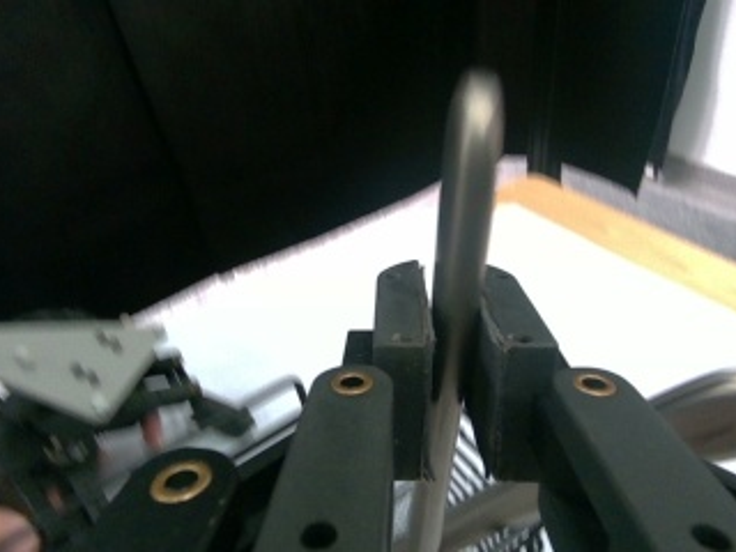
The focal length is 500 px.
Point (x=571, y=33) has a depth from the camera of 129.6 cm.
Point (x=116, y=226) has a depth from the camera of 114.9 cm.
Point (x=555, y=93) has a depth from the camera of 141.9 cm.
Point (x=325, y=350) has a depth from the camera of 40.8 cm.
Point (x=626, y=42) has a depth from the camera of 121.1 cm.
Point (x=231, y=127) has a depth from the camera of 115.9 cm.
